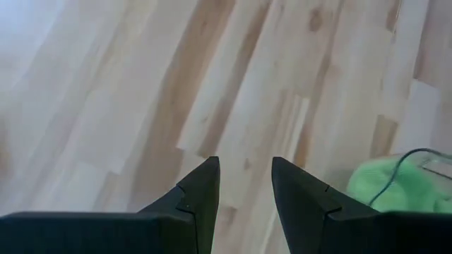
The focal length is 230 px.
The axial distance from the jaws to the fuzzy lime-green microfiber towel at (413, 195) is 3.0 inches.
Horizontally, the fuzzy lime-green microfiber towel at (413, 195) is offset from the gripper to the right.
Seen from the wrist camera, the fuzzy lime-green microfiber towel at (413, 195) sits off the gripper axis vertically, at 2.8 inches down.
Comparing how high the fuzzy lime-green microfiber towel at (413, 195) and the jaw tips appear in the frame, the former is lower.
